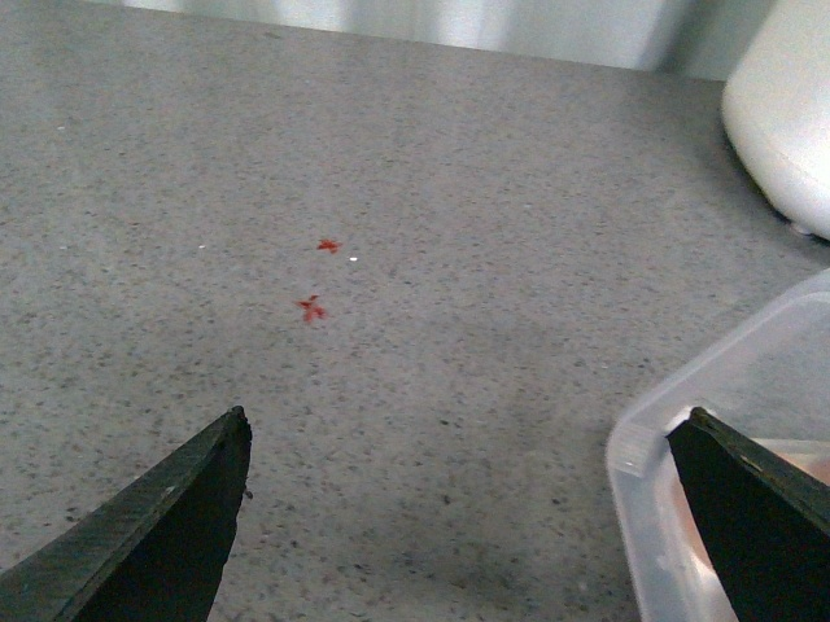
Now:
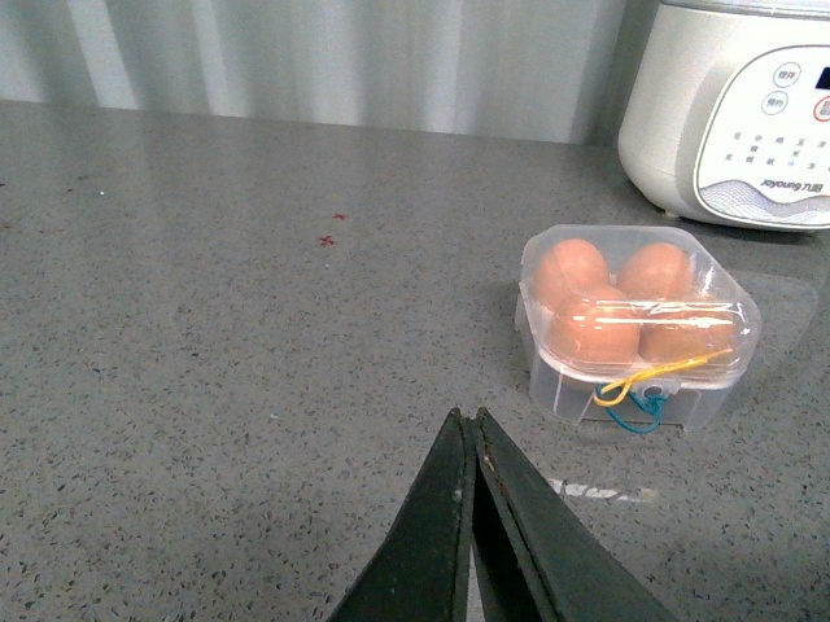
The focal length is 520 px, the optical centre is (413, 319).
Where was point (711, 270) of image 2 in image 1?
out of view
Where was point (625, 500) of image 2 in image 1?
out of view
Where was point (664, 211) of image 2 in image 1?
[791, 223]
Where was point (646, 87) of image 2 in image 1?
[810, 27]
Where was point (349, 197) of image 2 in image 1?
[341, 195]
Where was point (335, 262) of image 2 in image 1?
[329, 364]
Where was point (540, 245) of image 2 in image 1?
hidden
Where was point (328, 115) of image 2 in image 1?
[300, 16]
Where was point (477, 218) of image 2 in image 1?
[535, 241]
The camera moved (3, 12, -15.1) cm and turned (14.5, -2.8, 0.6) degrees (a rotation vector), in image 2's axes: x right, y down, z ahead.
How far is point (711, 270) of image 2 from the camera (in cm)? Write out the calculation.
Match in image 1: out of view, so can't triangulate
Estimated depth ~ 25.3 cm
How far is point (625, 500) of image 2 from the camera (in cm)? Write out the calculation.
Match in image 1: out of view, so can't triangulate
Estimated depth ~ 21.8 cm
